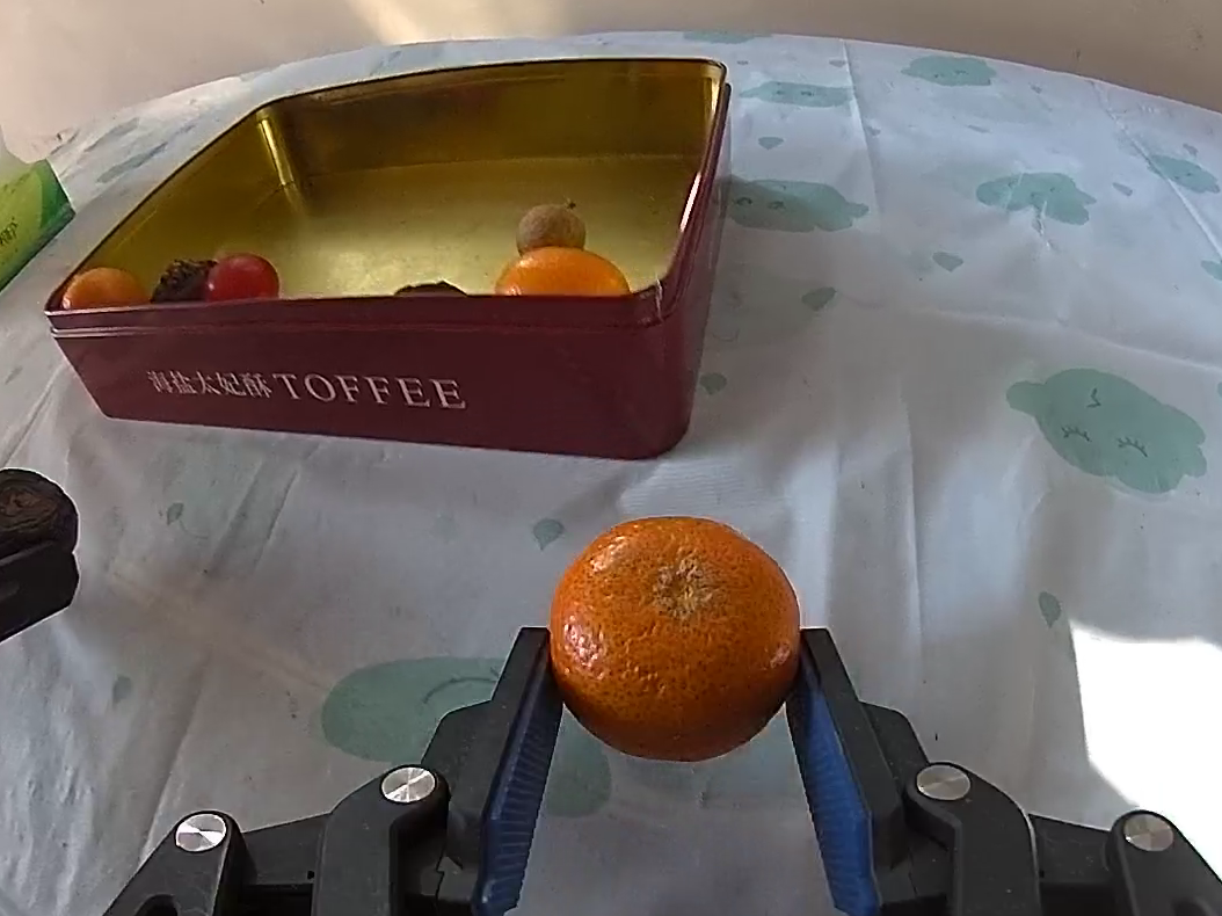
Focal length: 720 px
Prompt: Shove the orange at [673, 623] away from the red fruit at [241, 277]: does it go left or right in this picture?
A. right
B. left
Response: A. right

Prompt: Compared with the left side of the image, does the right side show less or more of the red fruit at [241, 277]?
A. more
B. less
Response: B. less

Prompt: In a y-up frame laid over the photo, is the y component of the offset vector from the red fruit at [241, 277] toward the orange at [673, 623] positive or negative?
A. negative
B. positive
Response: A. negative

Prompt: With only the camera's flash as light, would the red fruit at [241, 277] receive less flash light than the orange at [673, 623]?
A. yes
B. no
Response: A. yes

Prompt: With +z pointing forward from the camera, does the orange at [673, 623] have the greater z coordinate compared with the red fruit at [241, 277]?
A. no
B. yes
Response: A. no

